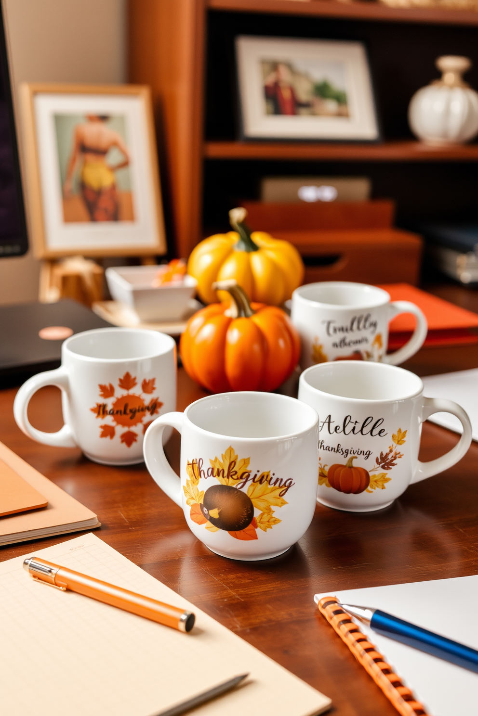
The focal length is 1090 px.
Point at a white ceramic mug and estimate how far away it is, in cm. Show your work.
Location: (373, 432)
Endpoints: (339, 362), (401, 494)
Size in pixels = sqrt((401 - 339)**2 + (494 - 362)**2) = 146 px
Actual size ~ 10.2 cm
Distance from the camera = focal length * actual size / size in pixels = 1090 * 10.2 / 146 = 76.2 cm
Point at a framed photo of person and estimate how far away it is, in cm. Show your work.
Location: (92, 170)
Endpoints: (73, 84), (110, 255)
Size in pixels = sqrt((110 - 73)**2 + (255 - 84)**2) = 175 px
Actual size ~ 21.5 cm
Distance from the camera = focal length * actual size / size in pixels = 1090 * 21.5 / 175 = 133.9 cm
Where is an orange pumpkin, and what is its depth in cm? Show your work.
Location: (239, 344)
Endpoints: (180, 341), (299, 347)
Size in pixels = sqrt((299 - 180)**2 + (347 - 341)**2) = 119 px
Actual size ~ 10.1 cm
Distance from the camera = focal length * actual size / size in pixels = 1090 * 10.1 / 119 = 92.5 cm
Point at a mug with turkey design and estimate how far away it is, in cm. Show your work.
Location: (241, 470)
Endpoints: (189, 406), (295, 541)
Size in pixels = sqrt((295 - 189)**2 + (541 - 406)**2) = 172 px
Actual size ~ 11.1 cm
Distance from the camera = focal length * actual size / size in pixels = 1090 * 11.1 / 172 = 70.3 cm
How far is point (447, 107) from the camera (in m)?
1.42
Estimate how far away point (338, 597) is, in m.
0.68
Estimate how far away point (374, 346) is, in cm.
96.8
